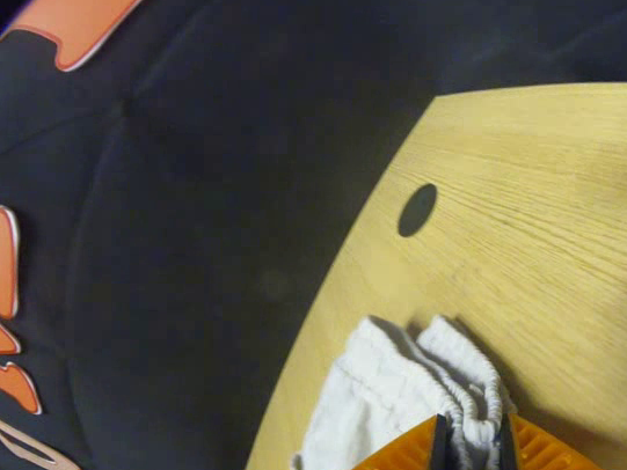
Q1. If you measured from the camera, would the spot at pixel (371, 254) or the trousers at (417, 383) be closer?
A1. The trousers at (417, 383).

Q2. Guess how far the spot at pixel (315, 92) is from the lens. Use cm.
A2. 35.6 centimetres.

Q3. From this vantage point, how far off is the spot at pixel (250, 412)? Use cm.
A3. 48.8 centimetres.

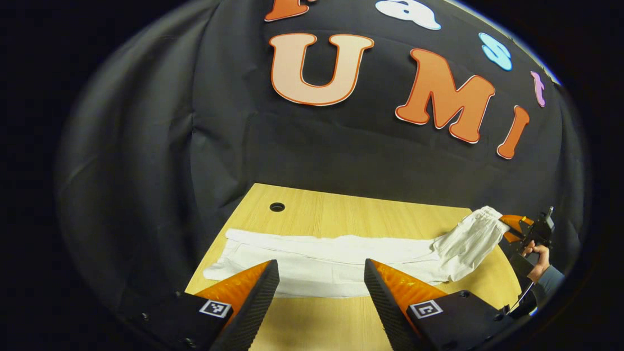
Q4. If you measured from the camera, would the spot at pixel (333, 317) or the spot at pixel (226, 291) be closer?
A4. The spot at pixel (226, 291).

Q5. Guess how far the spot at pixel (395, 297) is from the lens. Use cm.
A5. 7.2 centimetres.

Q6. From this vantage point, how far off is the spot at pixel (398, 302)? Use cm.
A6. 6.7 centimetres.

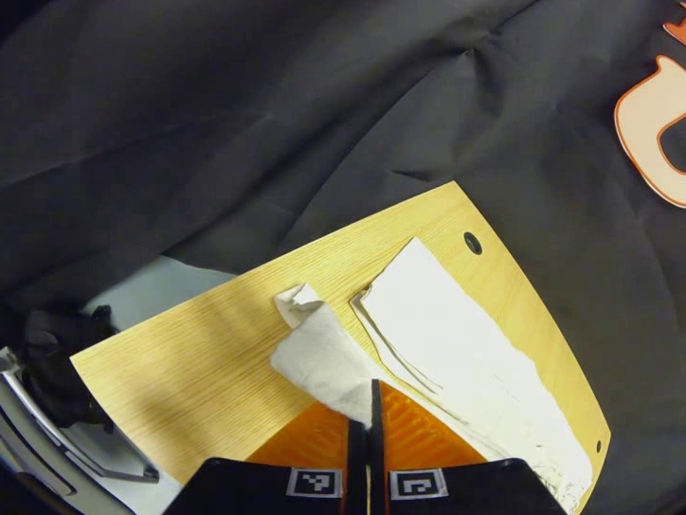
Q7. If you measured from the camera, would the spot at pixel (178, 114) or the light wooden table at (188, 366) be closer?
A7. The light wooden table at (188, 366).

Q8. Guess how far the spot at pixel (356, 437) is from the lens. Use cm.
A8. 8.6 centimetres.

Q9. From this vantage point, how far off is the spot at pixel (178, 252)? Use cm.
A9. 93.0 centimetres.

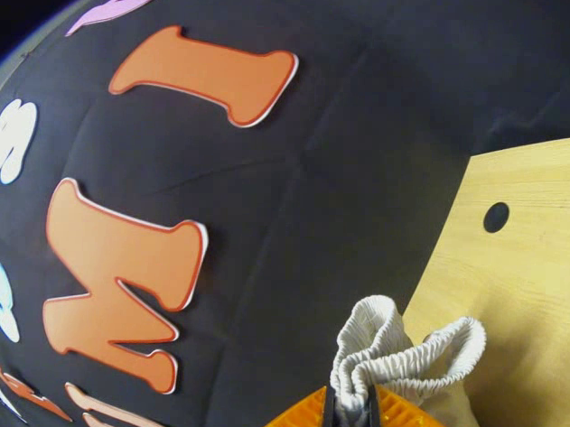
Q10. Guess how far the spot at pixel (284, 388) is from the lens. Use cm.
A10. 43.0 centimetres.

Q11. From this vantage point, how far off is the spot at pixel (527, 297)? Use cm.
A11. 22.2 centimetres.

